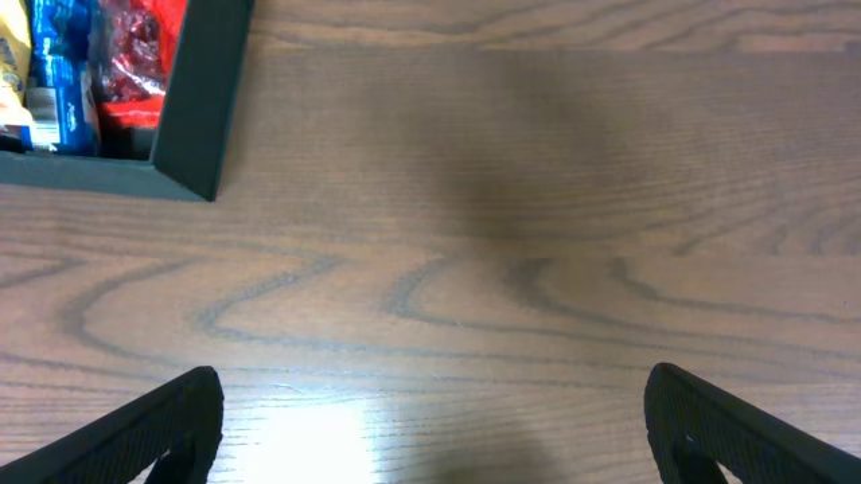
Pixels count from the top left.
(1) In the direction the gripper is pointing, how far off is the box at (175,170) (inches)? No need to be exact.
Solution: 8 in
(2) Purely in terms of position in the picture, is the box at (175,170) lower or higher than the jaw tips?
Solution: Higher
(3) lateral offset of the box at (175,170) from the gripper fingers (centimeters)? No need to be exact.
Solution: Left 16 cm
